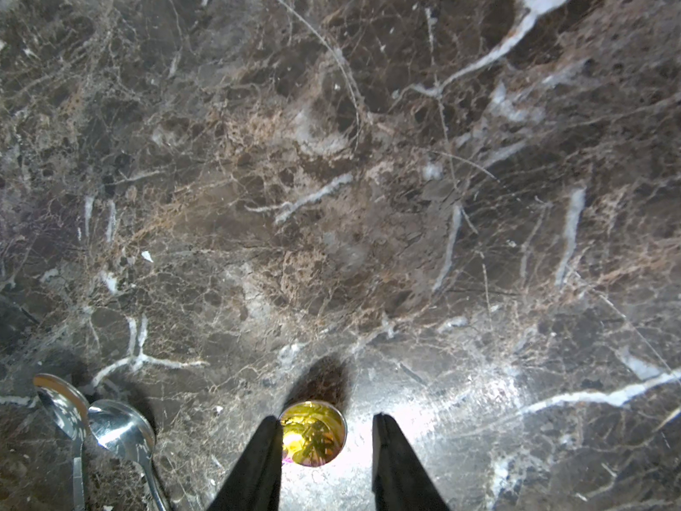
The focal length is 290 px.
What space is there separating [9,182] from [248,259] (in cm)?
17.1

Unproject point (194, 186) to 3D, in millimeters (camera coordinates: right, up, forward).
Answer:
(-84, 37, 160)

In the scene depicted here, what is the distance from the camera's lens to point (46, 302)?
6.91 inches

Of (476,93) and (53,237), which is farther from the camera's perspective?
(53,237)

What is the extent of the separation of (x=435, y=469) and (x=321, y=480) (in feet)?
0.208

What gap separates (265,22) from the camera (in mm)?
152

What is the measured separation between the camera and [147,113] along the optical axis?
16.1 centimetres

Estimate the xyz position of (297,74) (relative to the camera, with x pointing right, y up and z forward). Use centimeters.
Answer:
(-2.3, 8.9, 15.1)

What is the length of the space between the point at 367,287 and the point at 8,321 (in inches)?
9.56

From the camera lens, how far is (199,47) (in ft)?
0.513

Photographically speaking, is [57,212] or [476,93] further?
[57,212]

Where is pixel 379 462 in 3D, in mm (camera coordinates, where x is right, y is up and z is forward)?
(11, -55, 81)

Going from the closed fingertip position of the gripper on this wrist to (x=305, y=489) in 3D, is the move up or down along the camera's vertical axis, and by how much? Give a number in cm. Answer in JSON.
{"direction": "down", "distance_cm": 7.3}

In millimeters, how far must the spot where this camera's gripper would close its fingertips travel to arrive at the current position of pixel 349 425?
73

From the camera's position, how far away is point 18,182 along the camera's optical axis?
173 millimetres

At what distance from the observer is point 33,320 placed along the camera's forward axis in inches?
6.97

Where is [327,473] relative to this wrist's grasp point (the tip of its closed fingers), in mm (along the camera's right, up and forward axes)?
(-2, -63, 66)

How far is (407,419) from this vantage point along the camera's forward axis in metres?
0.153

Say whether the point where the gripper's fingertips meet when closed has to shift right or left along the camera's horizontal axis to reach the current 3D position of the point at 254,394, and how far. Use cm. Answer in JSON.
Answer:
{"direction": "left", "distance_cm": 4.5}

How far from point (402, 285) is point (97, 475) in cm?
23.1

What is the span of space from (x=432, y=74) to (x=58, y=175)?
22.6 centimetres

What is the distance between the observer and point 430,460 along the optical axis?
153 millimetres

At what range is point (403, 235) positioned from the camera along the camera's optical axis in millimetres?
149

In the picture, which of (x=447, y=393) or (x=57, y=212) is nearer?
(x=447, y=393)

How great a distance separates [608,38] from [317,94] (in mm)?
131
